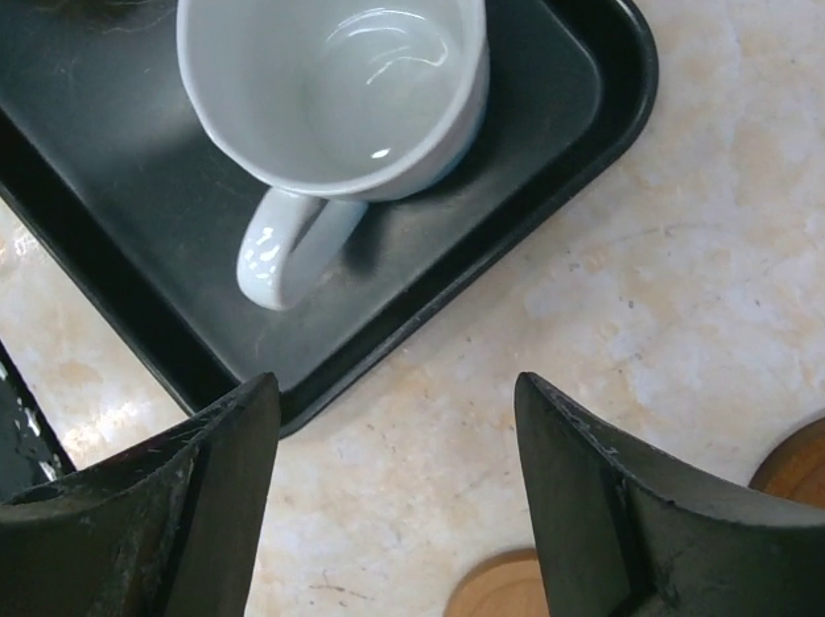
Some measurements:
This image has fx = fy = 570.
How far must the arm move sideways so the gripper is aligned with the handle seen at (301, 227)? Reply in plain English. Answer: From here, 1.2 inches to the left.
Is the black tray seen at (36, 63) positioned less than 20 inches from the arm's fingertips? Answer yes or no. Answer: yes
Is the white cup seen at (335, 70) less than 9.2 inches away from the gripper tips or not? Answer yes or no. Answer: yes
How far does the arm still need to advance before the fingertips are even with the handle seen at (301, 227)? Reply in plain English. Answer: That'd be 2.1 inches.
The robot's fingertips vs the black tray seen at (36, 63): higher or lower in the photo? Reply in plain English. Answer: In the photo, the robot's fingertips appear lower than the black tray seen at (36, 63).
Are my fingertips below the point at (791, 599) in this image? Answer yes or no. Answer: No.
